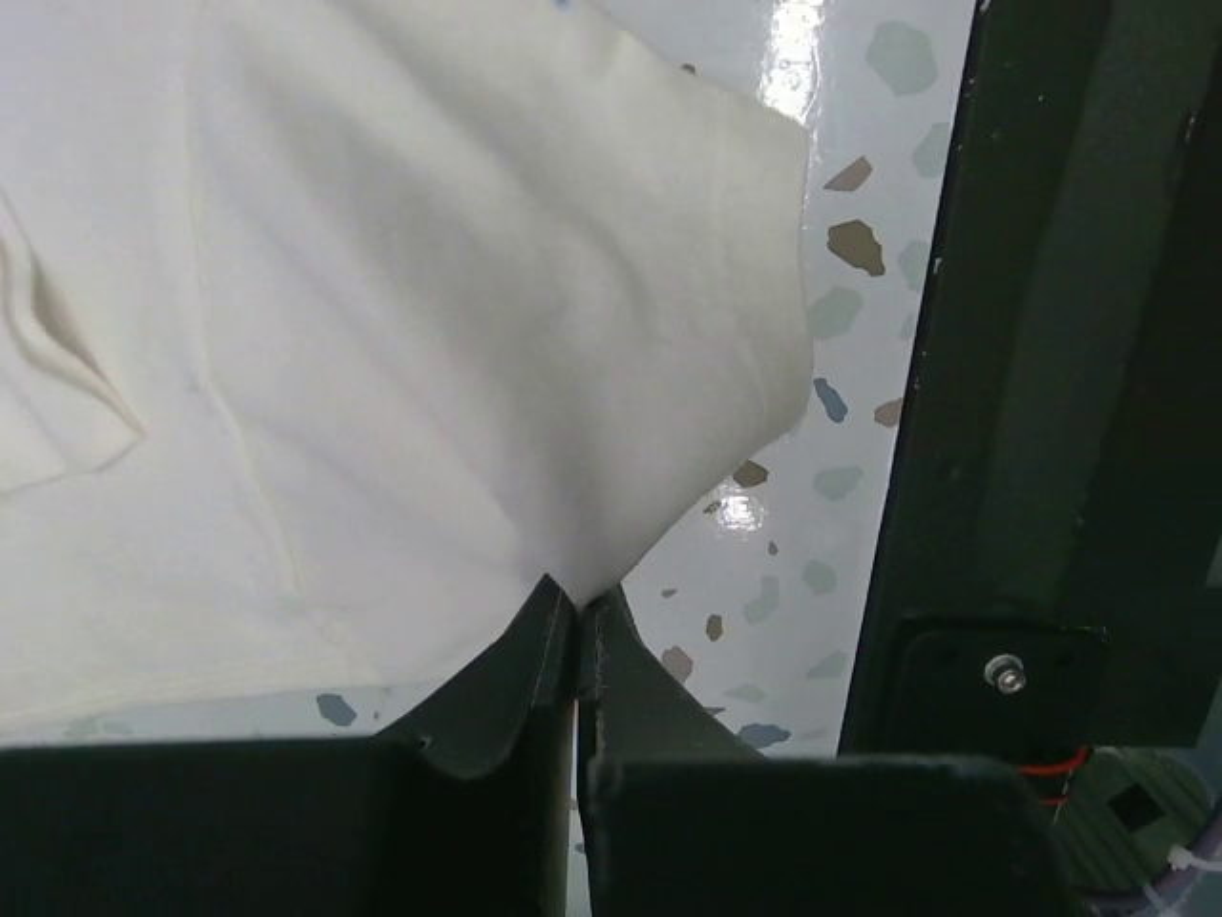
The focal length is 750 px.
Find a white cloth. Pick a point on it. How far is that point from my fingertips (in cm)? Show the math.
Where the fingertips would meet: pixel (582, 587), depth ≈ 14.8 cm
White cloth: pixel (430, 281), depth ≈ 22.4 cm
Ahead = object depth - fingertip depth = 22.4 - 14.8 = 7.6 cm
Right of the fingertips ≈ -5.0 cm
Down from the fingertips ≈ -8.0 cm
Distance = √(ahead² + right² + down²) = √(7.6² + (-5.0)² + (-8.0)²) = 12.1 cm
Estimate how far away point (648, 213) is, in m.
0.22
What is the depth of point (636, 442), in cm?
24.5
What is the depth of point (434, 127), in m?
0.21
